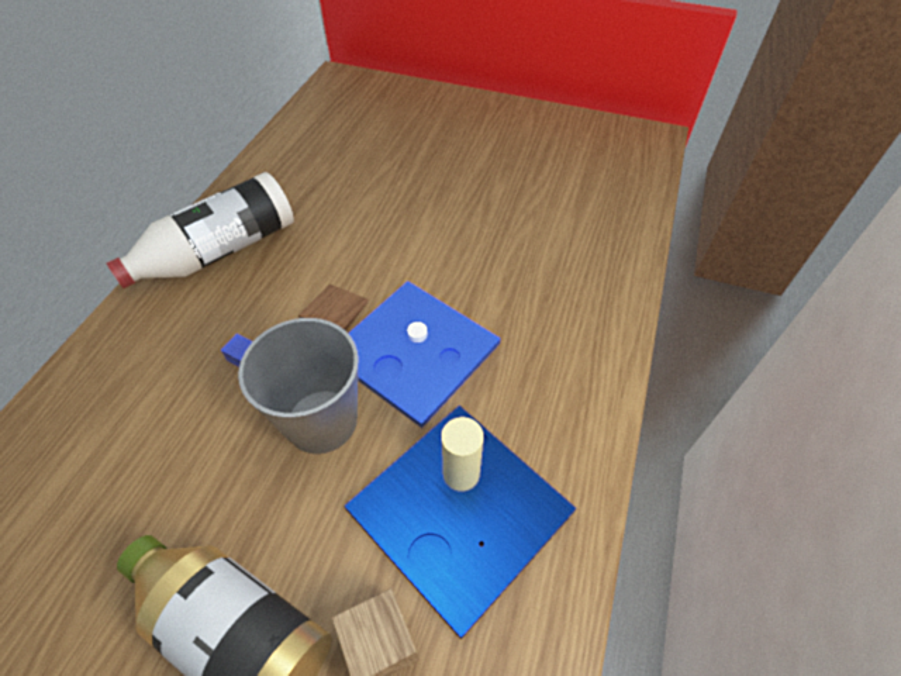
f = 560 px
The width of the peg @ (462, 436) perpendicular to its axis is 3.0 centimeters.
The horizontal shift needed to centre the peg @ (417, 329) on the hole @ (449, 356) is 4.1 centimeters.
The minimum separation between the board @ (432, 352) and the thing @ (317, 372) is 1.8 centimeters.
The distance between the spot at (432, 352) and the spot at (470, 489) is 14.0 centimeters.
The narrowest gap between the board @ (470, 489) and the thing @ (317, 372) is 4.5 centimeters.
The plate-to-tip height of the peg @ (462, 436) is 6.9 centimeters.
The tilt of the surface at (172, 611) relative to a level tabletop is 17°.
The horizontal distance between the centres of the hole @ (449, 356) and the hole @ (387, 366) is 6.0 centimeters.
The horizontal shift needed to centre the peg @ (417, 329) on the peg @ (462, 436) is 14.9 centimeters.
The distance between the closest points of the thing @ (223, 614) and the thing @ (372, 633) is 0.5 centimeters.
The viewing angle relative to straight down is 36°.
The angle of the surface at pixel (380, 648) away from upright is 90°.
